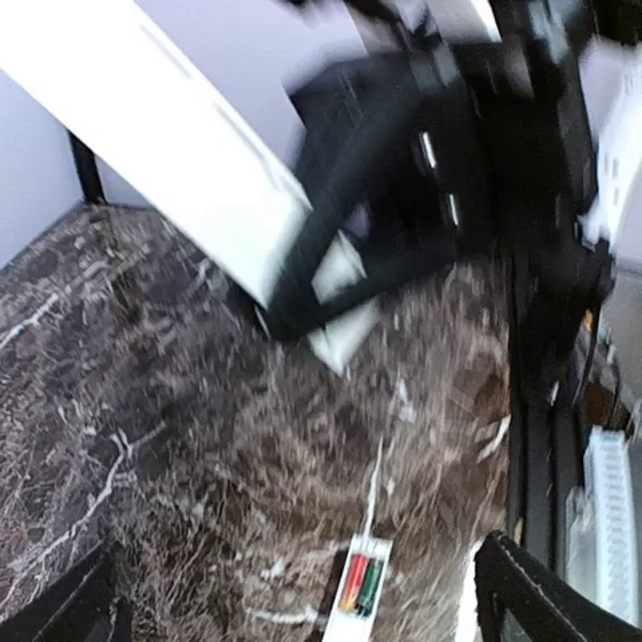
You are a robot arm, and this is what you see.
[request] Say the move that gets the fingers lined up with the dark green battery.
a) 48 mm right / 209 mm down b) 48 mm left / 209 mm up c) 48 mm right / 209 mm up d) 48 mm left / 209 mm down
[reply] a) 48 mm right / 209 mm down
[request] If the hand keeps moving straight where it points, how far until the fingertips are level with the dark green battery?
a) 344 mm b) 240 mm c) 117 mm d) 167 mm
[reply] c) 117 mm
